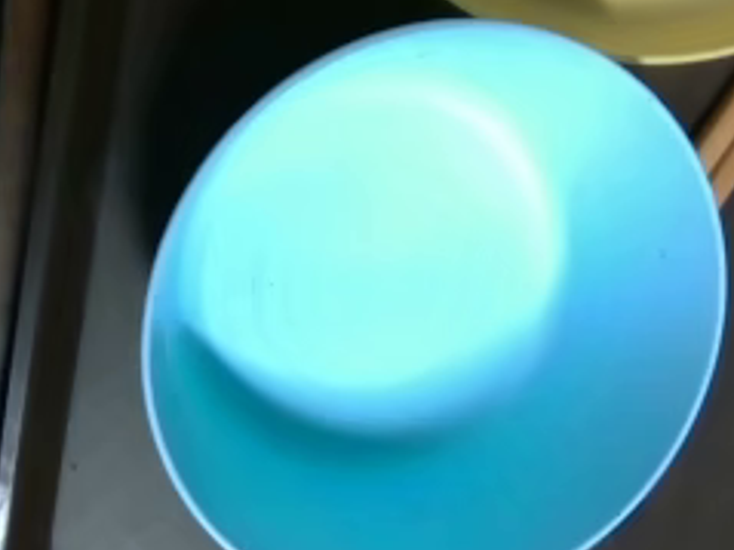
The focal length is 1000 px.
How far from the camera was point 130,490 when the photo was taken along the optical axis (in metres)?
0.235

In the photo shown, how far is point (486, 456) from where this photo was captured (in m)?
0.244

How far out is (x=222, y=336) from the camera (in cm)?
22.7

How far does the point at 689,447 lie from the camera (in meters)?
0.284

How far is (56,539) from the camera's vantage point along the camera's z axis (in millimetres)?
232

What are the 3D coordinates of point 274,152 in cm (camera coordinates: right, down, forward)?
(-2.1, -2.7, 21.9)

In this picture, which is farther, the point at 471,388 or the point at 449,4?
the point at 471,388

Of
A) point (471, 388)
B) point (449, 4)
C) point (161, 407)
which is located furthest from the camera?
point (471, 388)

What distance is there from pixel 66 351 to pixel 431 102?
0.099 meters

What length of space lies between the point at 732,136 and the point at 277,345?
0.412 ft

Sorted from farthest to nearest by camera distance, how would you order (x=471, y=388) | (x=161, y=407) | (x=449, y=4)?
(x=471, y=388) → (x=449, y=4) → (x=161, y=407)

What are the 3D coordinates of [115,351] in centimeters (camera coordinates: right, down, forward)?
(-5.8, 1.8, 22.4)

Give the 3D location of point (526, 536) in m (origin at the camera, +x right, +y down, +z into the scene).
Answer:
(0.035, 0.058, 0.228)

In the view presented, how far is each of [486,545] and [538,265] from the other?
0.067 metres

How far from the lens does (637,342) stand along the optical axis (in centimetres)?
23.1

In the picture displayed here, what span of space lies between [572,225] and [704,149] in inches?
1.78

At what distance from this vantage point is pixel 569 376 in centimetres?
24.3

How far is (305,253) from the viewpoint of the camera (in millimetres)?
230

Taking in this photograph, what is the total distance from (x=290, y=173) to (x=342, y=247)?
22mm

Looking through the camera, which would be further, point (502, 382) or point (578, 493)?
point (502, 382)

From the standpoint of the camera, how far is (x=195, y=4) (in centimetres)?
21.1

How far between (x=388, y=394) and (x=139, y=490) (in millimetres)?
65

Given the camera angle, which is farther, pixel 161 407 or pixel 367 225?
pixel 367 225
